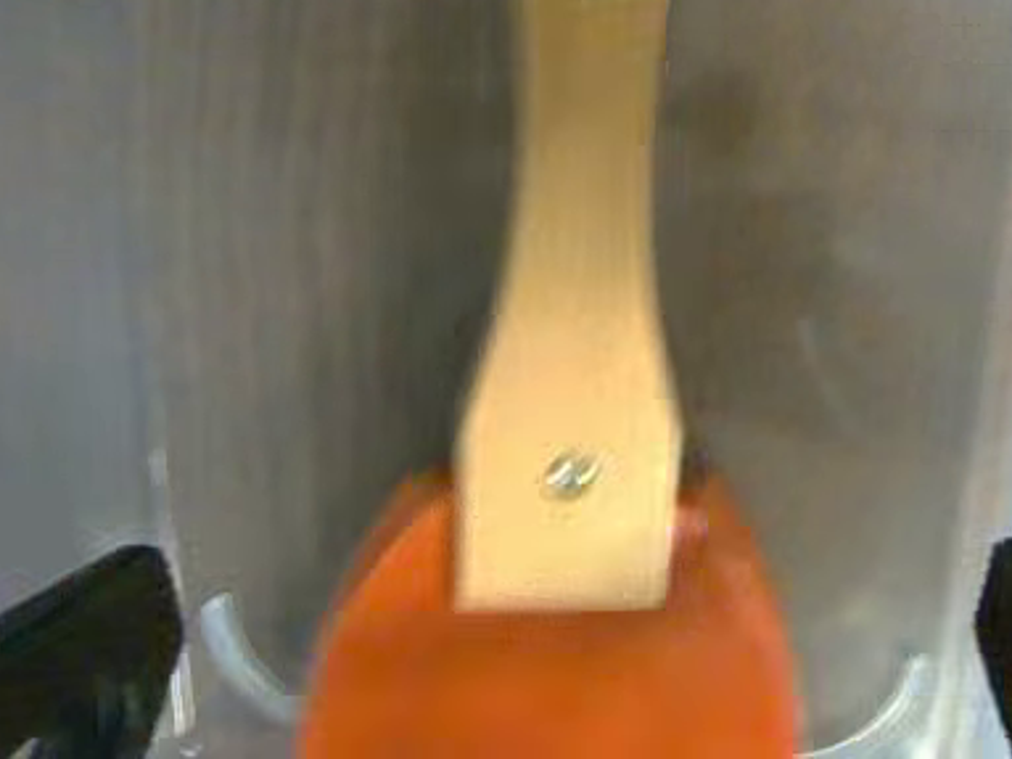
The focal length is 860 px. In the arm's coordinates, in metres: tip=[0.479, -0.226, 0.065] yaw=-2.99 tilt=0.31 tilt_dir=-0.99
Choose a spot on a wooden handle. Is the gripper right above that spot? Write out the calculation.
Wooden handle: at (572, 416)
Where the gripper would land: (617, 432)
Gap right in the image ~ -0.009 m
Gap up in the image ~ 0.002 m
Image right, in the arm's axes = (cos(yaw), sin(yaw)) = (cos(-2.99), sin(-2.99)) = (-0.989, -0.151)
Image up, in the arm's axes = (-sin(yaw), cos(yaw)) = (0.151, -0.989)
Move = gap right * image right + gap up * image up = -0.009 * (-0.989, -0.151) + 0.002 * (0.151, -0.989) = (0.009, -0.001) m
New position = tip + move = (0.479, -0.226) + (0.009, -0.001) = (0.488, -0.227) m
Length of the move = sqrt(0.009**2 + (-0.001)**2) = 0.009 m
Lined up (within 0.02 m)? 0.009 < 0.02, so yes
